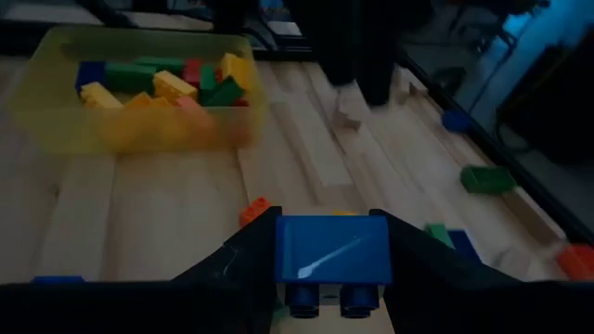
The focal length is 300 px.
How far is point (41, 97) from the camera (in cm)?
32.8
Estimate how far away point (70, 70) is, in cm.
39.7
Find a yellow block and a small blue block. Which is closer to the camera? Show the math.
Yellow block: pixel (234, 65), depth ≈ 43.7 cm
Small blue block: pixel (457, 122), depth ≈ 50.1 cm
Comparison: 43.7 < 50.1
Closer to the camera: yellow block
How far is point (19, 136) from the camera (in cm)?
34.0
